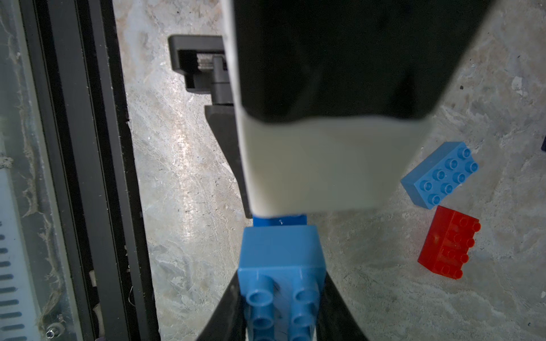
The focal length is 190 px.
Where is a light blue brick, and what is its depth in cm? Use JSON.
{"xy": [280, 260], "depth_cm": 7.4}
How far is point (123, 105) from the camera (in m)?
0.164
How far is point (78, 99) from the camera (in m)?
0.158
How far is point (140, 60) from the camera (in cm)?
16.2
